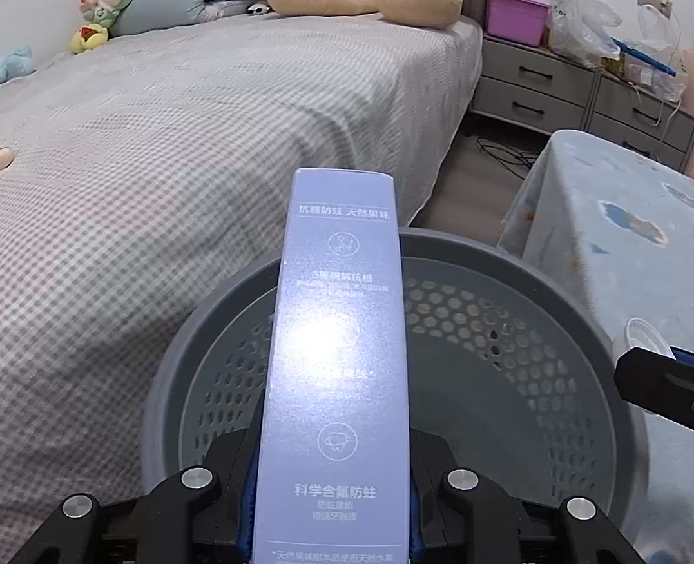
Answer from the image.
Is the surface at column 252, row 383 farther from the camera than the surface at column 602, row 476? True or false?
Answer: true
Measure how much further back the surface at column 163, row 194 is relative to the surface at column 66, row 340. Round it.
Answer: 7cm
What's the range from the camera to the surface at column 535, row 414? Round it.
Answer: 26cm
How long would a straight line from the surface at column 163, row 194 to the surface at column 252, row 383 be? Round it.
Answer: 14cm
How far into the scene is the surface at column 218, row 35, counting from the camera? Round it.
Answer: 71cm
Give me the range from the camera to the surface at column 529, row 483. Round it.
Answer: 25cm
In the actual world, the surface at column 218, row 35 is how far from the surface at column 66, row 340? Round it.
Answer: 80cm
